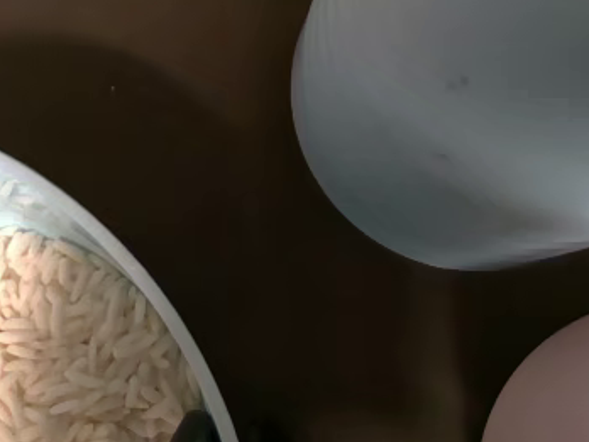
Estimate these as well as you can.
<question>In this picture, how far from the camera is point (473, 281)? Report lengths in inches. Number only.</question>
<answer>4.7</answer>
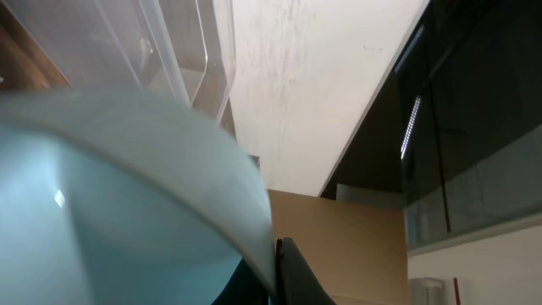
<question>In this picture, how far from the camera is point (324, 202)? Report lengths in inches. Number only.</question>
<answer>52.1</answer>
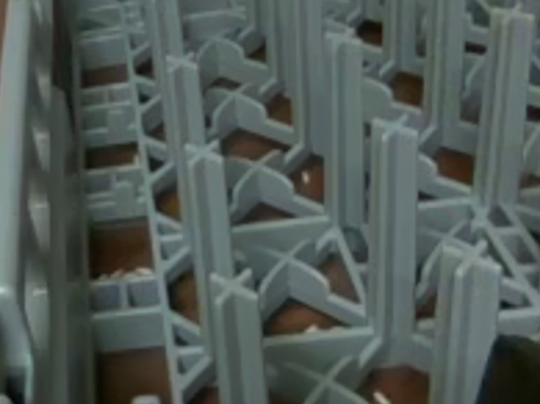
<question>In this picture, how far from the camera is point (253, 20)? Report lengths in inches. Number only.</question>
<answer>18.8</answer>
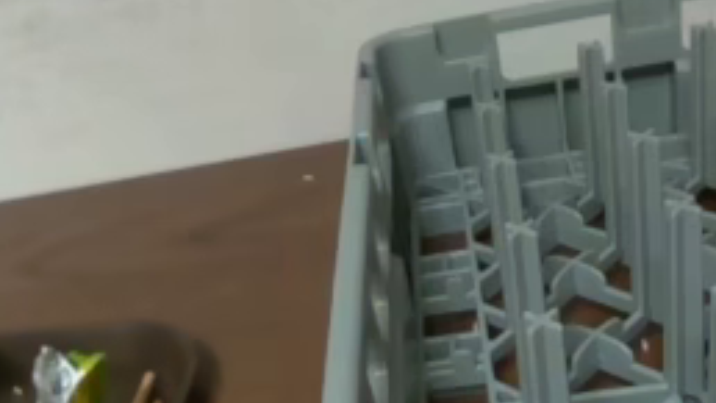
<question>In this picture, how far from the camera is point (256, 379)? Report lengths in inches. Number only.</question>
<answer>15.7</answer>
